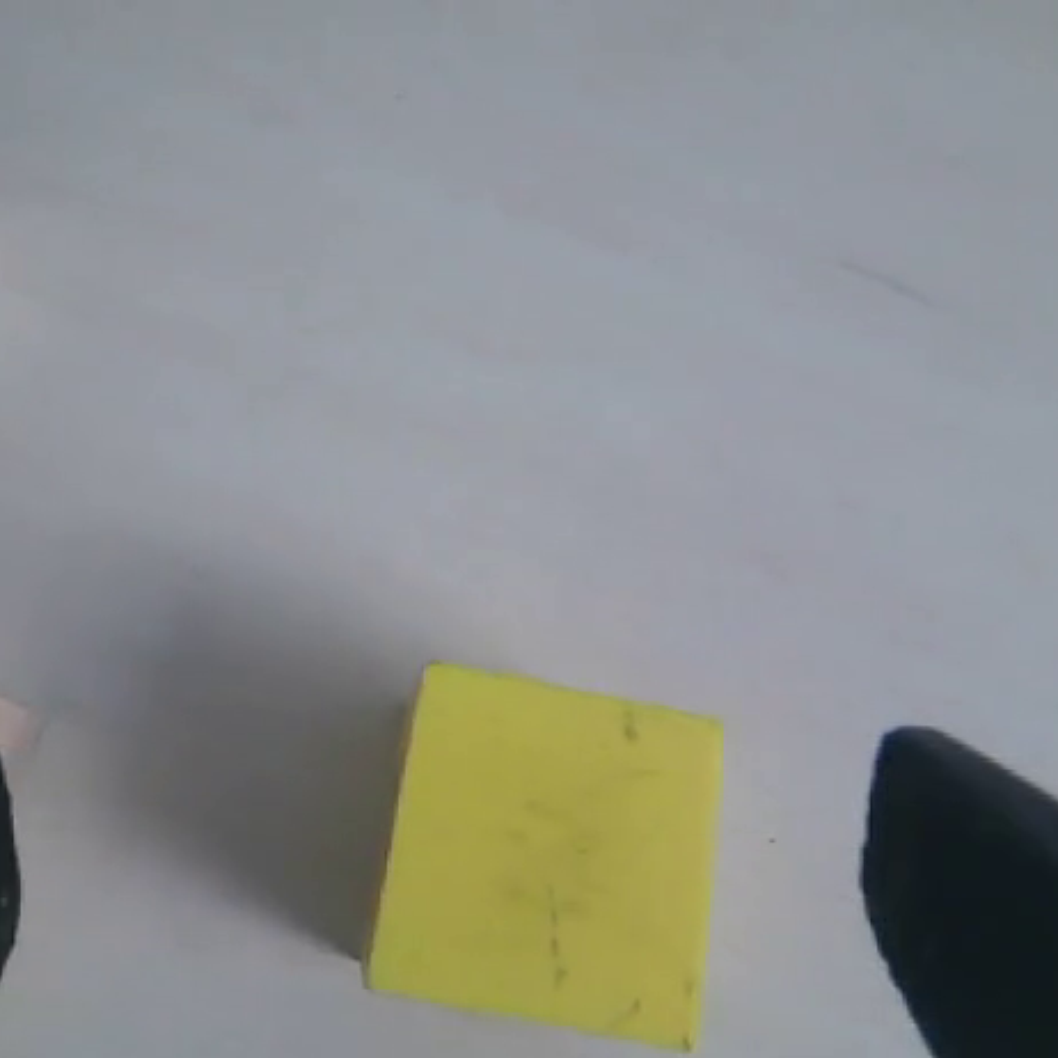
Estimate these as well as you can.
From the image, the width of the yellow cube is estimated at 5.9 cm.
